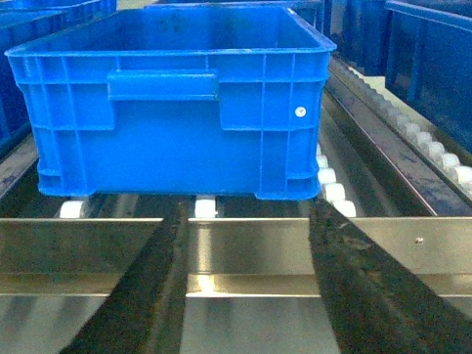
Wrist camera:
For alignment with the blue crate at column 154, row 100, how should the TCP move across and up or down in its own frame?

2.3 inches left; 3.4 inches down

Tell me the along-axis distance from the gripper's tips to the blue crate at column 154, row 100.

9.7 inches

